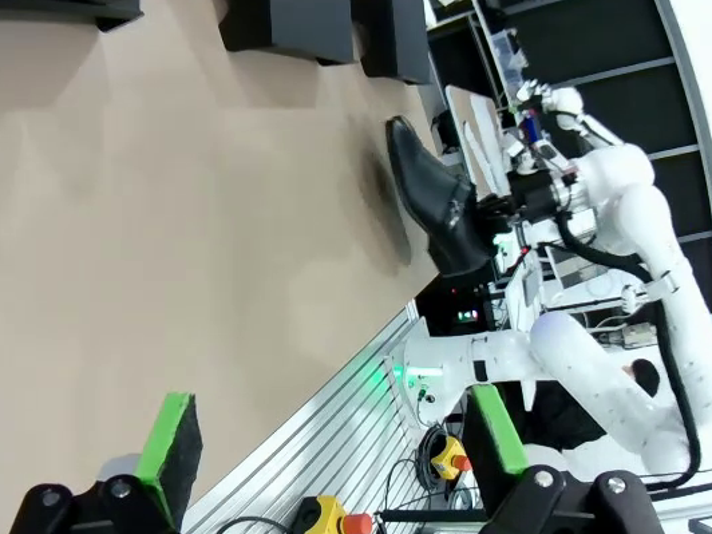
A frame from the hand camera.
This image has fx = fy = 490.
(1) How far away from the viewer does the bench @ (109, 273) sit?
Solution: 33.5 cm
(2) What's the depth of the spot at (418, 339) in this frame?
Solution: 110.8 cm
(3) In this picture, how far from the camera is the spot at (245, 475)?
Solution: 59.9 cm
